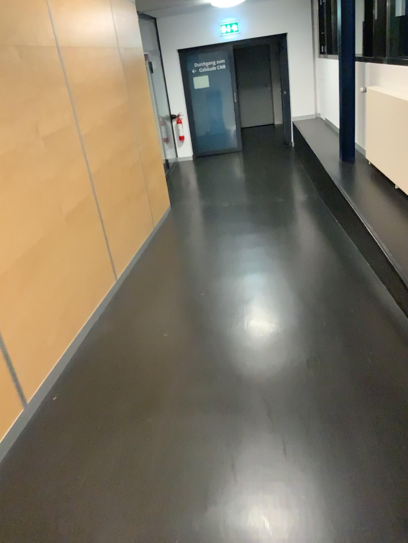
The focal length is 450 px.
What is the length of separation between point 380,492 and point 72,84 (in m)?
3.03

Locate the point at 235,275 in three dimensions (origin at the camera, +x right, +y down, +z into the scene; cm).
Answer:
(27, 8, 369)

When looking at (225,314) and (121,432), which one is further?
(225,314)

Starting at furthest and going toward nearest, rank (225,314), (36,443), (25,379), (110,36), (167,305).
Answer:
1. (110,36)
2. (167,305)
3. (225,314)
4. (25,379)
5. (36,443)

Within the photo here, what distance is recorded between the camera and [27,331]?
2309 mm

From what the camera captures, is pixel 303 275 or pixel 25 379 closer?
pixel 25 379

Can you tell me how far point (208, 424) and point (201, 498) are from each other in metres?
0.41

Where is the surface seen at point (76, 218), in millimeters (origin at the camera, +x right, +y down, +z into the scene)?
(-858, -320, 3066)

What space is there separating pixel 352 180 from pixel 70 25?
3.02m

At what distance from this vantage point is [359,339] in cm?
256

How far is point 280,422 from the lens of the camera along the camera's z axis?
200 centimetres

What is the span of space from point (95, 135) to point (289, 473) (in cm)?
284

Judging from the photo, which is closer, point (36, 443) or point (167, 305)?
point (36, 443)

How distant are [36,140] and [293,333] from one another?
1.88 m

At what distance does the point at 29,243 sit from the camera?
2.40 meters

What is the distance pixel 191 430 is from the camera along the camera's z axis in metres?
2.03

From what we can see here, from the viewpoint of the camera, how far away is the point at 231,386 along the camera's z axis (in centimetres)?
231

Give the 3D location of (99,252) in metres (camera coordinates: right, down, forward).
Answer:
(-0.80, -0.10, 3.49)

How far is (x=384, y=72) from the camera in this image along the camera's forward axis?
4324 millimetres

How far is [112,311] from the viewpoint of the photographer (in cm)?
334

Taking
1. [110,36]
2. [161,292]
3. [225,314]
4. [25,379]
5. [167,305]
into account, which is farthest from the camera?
[110,36]

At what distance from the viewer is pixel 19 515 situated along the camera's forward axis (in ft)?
5.55

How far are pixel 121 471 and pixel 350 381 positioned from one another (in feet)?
3.76
